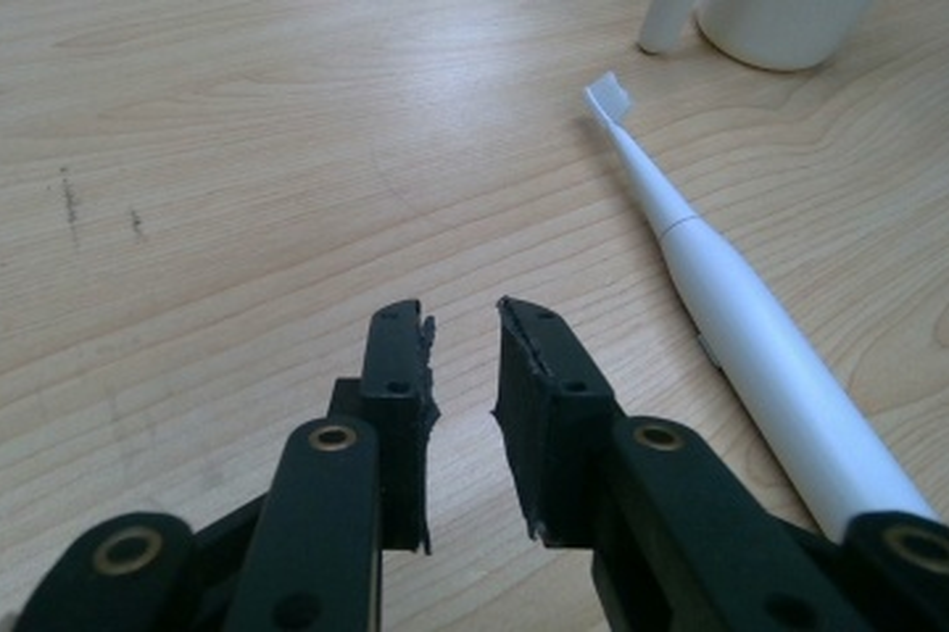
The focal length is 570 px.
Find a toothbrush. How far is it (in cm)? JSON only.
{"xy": [844, 470], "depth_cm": 15.7}
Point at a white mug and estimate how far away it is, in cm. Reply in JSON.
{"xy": [781, 32], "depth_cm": 26.3}
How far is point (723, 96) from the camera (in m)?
0.27
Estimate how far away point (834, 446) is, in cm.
15.9
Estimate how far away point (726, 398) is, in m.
0.18
